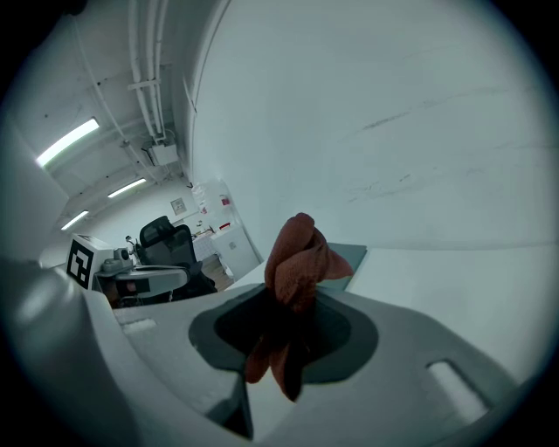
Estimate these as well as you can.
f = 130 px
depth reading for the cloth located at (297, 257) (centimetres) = 9.6
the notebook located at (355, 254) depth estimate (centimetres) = 33.3
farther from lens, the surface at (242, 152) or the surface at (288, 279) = surface at (242, 152)
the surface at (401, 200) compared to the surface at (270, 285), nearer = surface at (270, 285)
